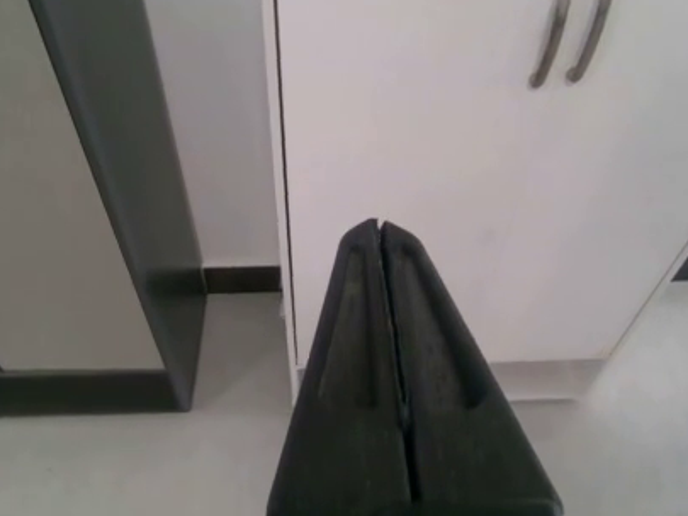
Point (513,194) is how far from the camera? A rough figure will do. 593 mm
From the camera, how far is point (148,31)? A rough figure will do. 698 mm
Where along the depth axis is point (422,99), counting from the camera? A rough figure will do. 503 mm
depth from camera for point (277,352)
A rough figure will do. 1008 mm
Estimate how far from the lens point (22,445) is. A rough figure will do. 877 mm
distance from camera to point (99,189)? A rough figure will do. 559 mm
